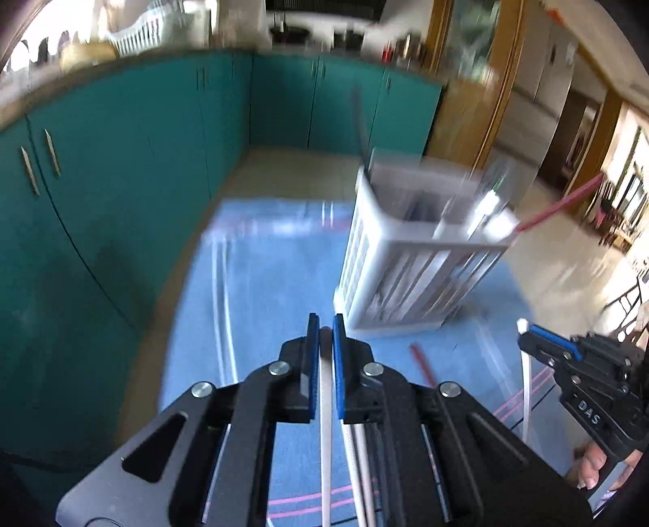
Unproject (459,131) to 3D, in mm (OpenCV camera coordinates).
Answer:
(796, -747, 1181)

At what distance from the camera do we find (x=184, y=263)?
2.836 ft

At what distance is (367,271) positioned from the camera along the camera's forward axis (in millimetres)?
185

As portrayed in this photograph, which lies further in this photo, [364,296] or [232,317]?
[232,317]

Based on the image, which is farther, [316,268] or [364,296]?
[316,268]

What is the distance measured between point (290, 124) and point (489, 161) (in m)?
1.474

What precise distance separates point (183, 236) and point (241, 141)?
0.852m

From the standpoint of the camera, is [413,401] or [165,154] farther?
[165,154]

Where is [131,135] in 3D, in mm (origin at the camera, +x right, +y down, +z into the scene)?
(-496, -316, 440)

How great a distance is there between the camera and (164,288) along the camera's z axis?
755 millimetres

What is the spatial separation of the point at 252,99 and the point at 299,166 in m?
0.584

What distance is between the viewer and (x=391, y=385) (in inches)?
2.76

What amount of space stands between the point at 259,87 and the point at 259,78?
0.065 meters

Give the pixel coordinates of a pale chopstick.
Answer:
(325,425)

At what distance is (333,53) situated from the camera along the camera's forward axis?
1155 millimetres

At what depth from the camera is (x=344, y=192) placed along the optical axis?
141.4cm

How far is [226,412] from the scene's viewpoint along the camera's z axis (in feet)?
0.212

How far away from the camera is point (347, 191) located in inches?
56.18
